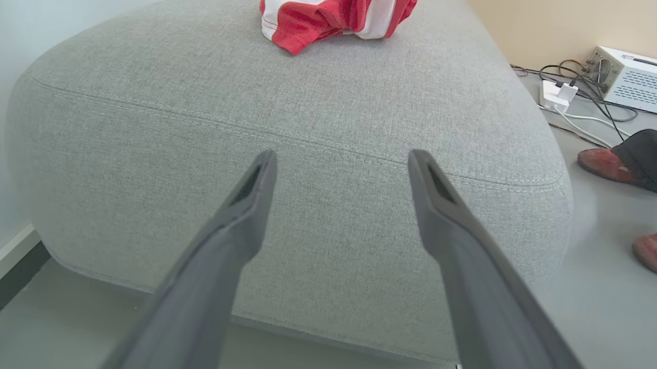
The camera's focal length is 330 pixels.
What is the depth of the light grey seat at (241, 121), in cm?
29.1
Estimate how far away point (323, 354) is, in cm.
41.5
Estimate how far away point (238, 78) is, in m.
0.287
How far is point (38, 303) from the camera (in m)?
0.404
